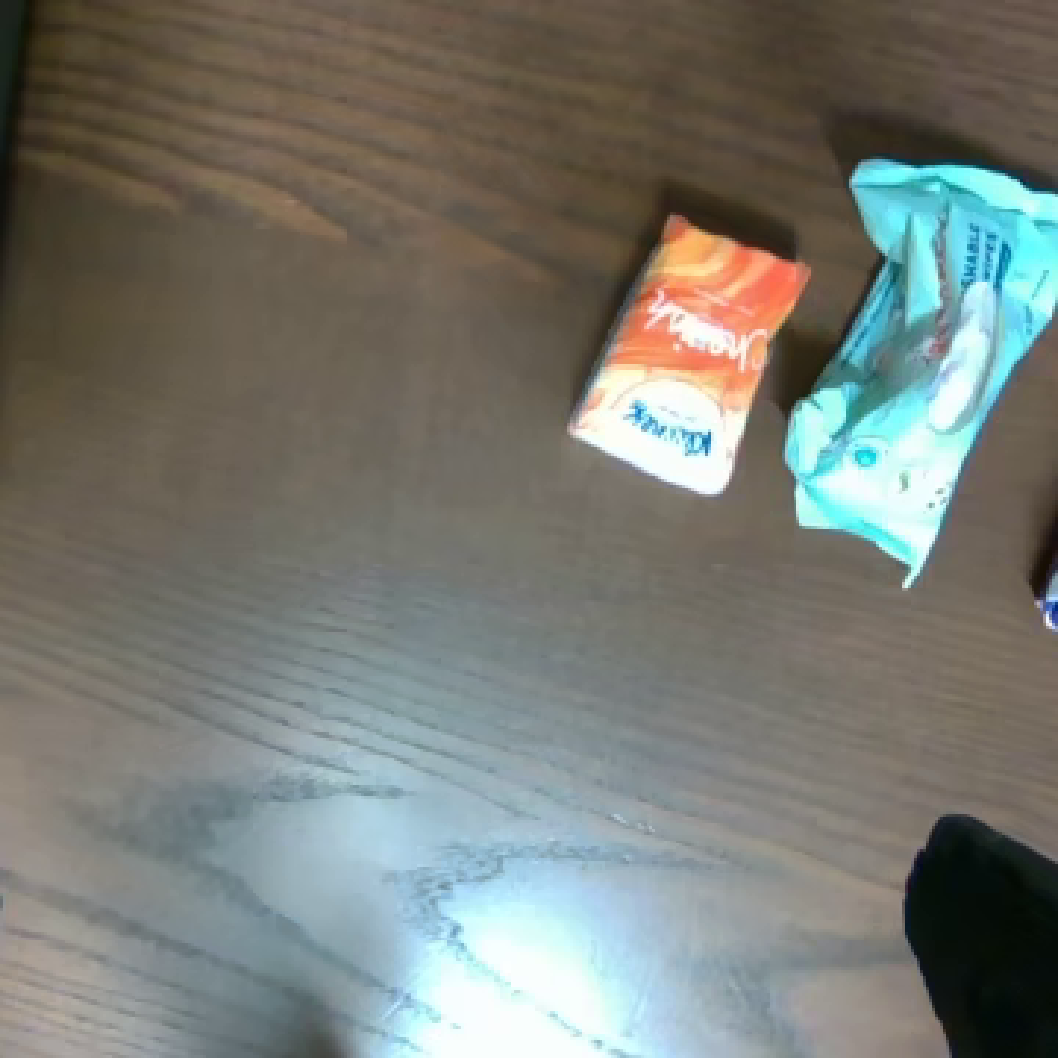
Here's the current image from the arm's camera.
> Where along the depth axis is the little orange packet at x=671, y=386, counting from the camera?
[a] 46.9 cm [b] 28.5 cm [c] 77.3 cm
b
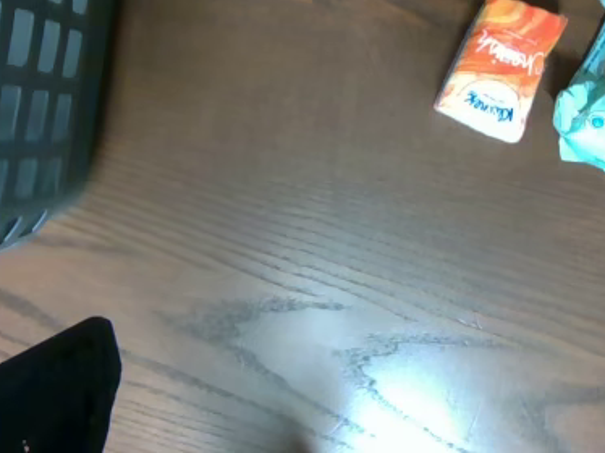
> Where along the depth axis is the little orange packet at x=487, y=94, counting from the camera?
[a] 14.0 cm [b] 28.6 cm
b
